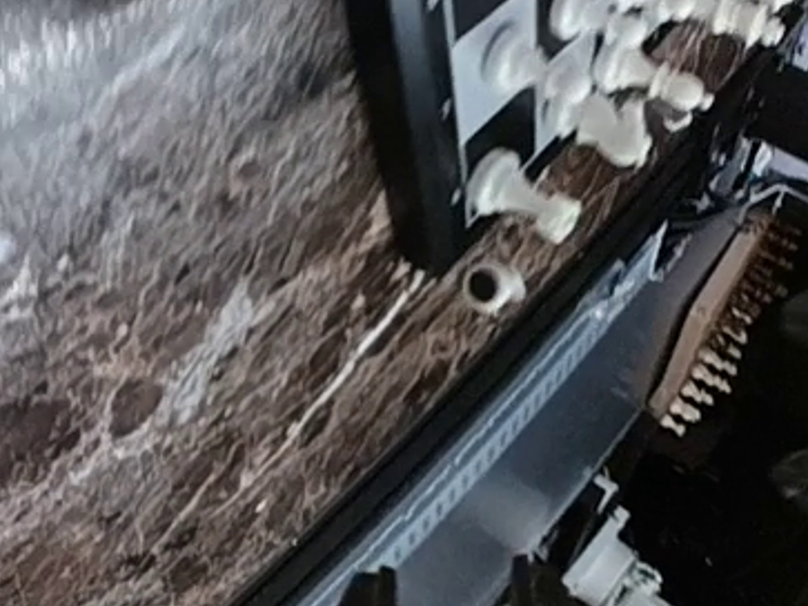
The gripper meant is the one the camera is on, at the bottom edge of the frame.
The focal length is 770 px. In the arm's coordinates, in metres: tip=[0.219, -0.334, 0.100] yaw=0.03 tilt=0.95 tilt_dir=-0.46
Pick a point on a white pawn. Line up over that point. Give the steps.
White pawn: at (497, 190)
Going straight down, the gripper lands at: (78, 273)
Error right in the image ≈ 0.097 m
Error up in the image ≈ -0.041 m, ignoring height (the point only appears above the landing spot because of the viewpoint)
Image right, in the arm's axes = (cos(yaw), sin(yaw)) = (cos(0.03), sin(0.03)) = (1.000, 0.030)
Image up, in the arm's axes = (-sin(yaw), cos(yaw)) = (-0.030, 1.000)
Move = error right × image right + error up × image up = 0.097 × (1.000, 0.030) + (-0.041) × (-0.030, 1.000) = (0.098, -0.038) m
New position = tip + move = (0.219, -0.334) + (0.098, -0.038) = (0.317, -0.372) m
Distance to move = √(0.098² + (-0.038)²) = 0.105 m
Lined up to begin with (within 0.02 m)? 0.105 ≥ 0.02, so no
